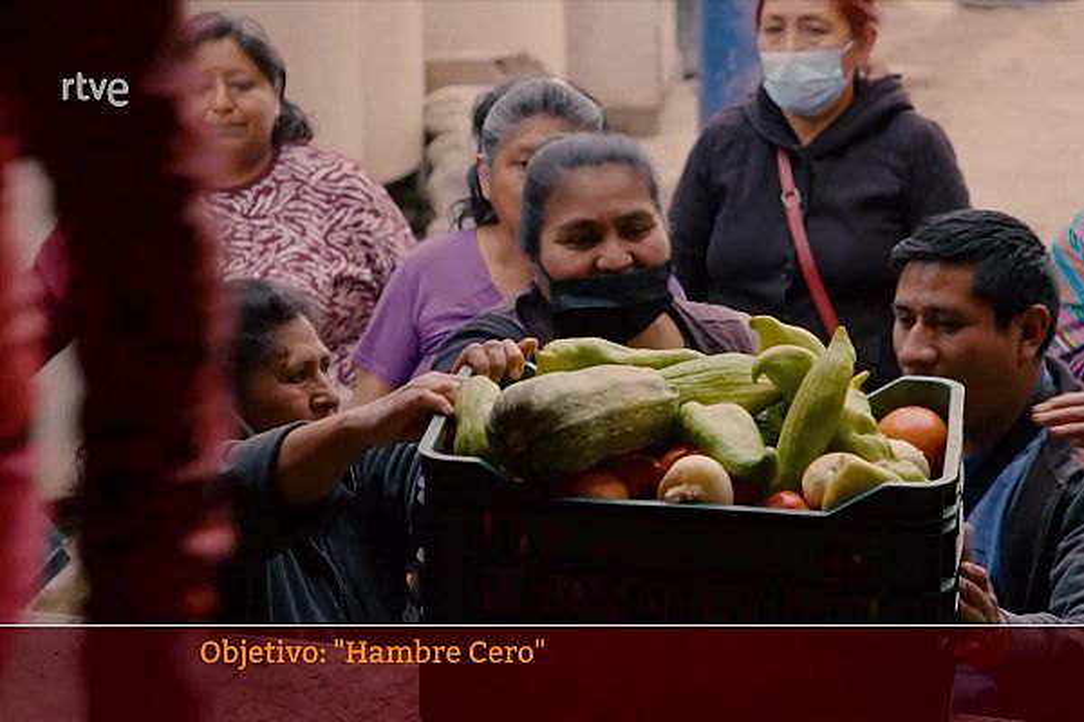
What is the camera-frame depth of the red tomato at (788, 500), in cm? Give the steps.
Opposite edges: (763, 501), (806, 501)
Real span parallel to the image plane: about 4.5 cm
Span in pixels = 806 - 763 = 43 px
Focal length: about 4260 px
Depth = focal length * real span / span in pixels = 4260 * 4.5 / 43 = 445.8 cm
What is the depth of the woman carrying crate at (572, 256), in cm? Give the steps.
Opposite edges: (437, 351), (754, 349)
Real span parallel to the image plane: about 38.4 cm
Span in pixels = sqrt((754 - 437)^2 + (351 - 349)^2) = 317 px
Depth = focal length * real span / span in pixels = 4260 * 38.4 / 317 = 516.0 cm
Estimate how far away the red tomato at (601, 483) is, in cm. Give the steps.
Opposite edges: (563, 486), (629, 491)
Real span parallel to the image plane: about 7.2 cm
Span in pixels = sqrt((629 - 563)^2 + (491 - 486)^2) = 66 px
Depth = focal length * real span / span in pixels = 4260 * 7.2 / 66 = 464.7 cm
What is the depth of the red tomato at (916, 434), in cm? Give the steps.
Opposite edges: (881, 417), (941, 469)
Real span parallel to the image plane: about 8.7 cm
Span in pixels = sqrt((941 - 881)^2 + (469 - 417)^2) = 79 px
Depth = focal length * real span / span in pixels = 4260 * 8.7 / 79 = 469.1 cm
